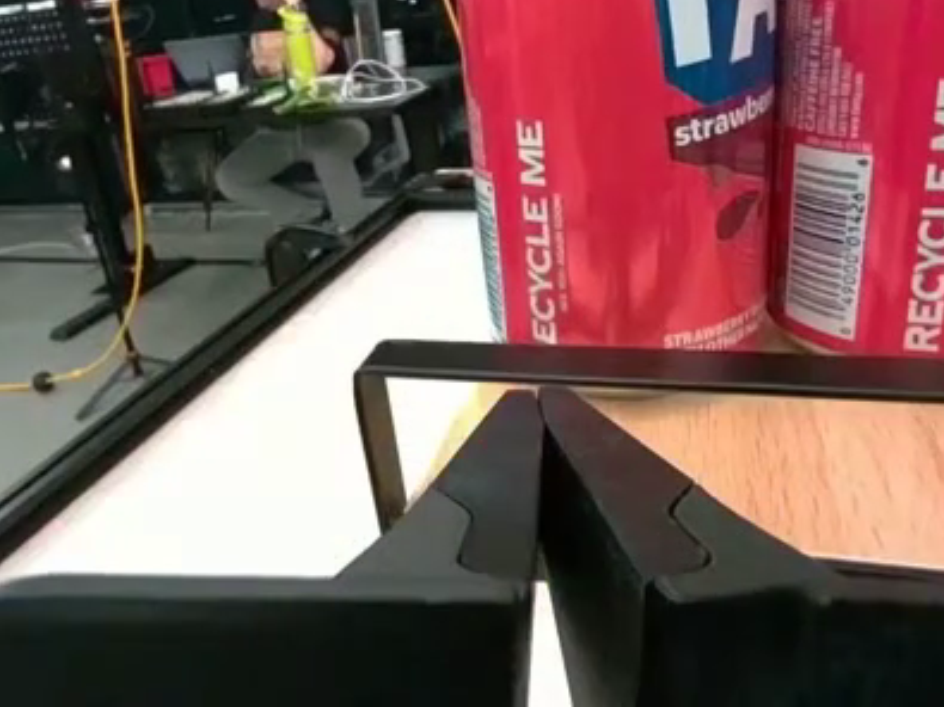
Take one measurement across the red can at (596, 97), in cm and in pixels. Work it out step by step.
Real span ≈ 6.3 cm
Edges: (467, 97), (773, 97)
Span in the image = 773 − 467 = 306 px
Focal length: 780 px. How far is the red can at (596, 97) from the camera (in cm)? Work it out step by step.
Depth = focal length × real span ÷ span in the image = 780 × 6.3 ÷ 306 = 16.1 cm
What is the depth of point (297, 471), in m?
0.411
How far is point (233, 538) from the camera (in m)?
0.367
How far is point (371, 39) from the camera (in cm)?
248.3
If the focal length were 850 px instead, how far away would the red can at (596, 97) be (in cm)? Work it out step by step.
Depth = focal length × real span ÷ span in the image = 850 × 6.3 ÷ 306 = 17.5 cm
